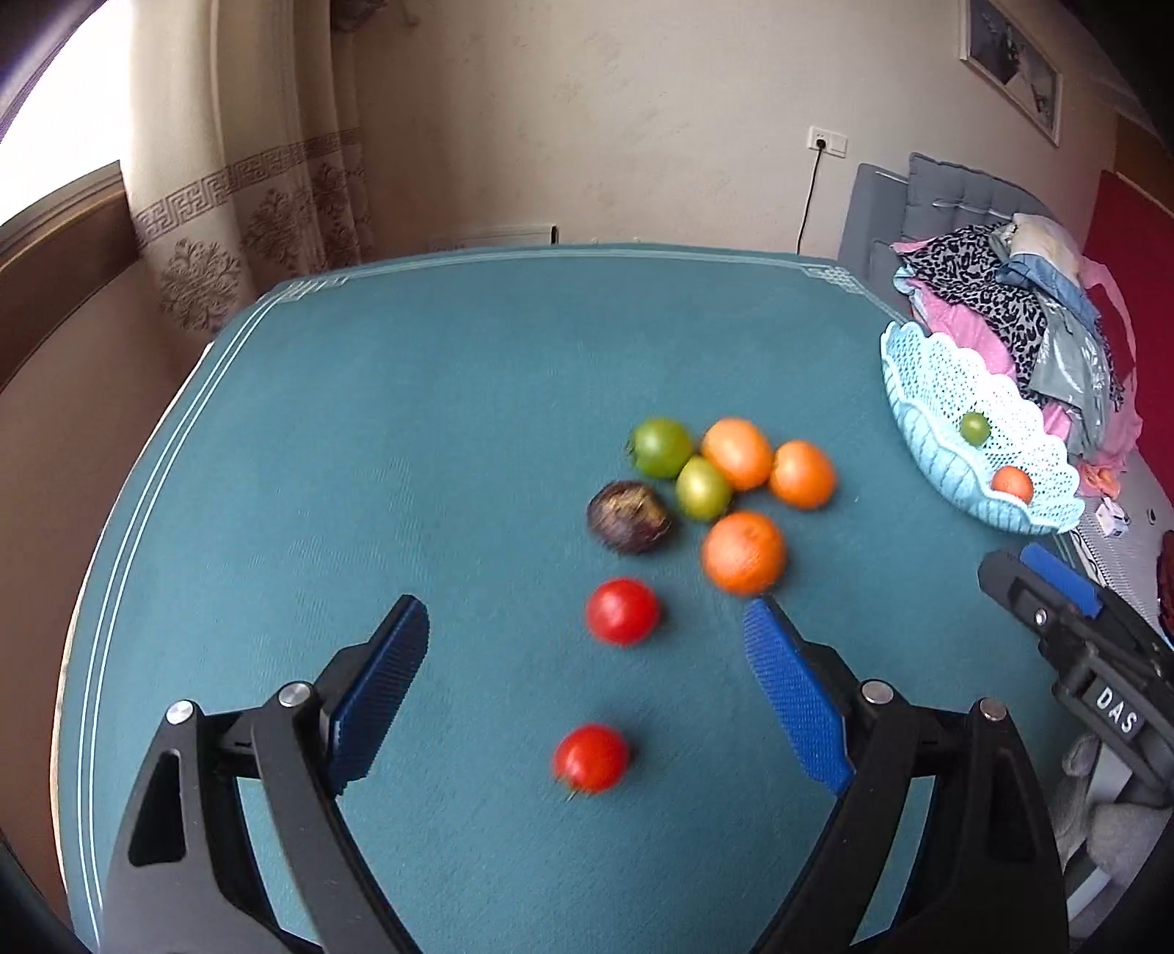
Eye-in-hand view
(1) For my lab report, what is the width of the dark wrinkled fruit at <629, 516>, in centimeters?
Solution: 3.8
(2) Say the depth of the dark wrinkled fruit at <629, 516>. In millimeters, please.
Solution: 208
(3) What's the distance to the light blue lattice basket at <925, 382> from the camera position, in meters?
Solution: 0.307
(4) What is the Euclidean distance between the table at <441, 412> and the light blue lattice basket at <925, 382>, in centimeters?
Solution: 39.6
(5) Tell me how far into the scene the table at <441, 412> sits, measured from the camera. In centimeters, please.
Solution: 27.8
